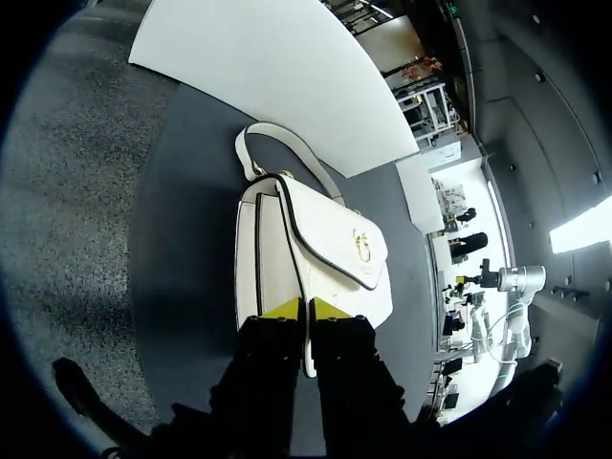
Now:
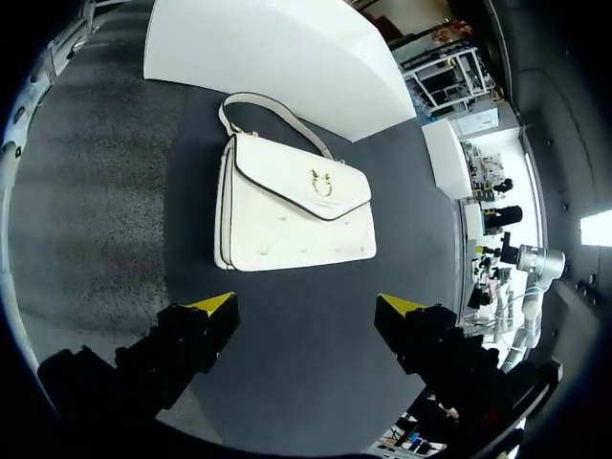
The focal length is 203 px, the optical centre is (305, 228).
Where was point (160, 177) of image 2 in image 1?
[124, 199]
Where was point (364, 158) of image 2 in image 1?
[357, 196]
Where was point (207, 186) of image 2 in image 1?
[190, 221]
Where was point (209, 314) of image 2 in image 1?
on the gripper
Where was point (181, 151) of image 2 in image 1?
[157, 165]
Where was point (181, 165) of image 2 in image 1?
[155, 186]
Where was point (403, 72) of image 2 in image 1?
hidden
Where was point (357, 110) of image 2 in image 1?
[364, 142]
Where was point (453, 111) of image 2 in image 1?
hidden
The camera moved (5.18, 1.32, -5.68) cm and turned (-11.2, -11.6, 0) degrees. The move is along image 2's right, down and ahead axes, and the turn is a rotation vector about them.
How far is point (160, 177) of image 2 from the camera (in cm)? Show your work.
In image 1: (124, 199)
Lens distortion: too large to triangulate
Depth ≈ 17.2 cm
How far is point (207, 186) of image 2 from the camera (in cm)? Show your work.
In image 1: (190, 221)
Lens distortion: too large to triangulate
Depth ≈ 20.5 cm
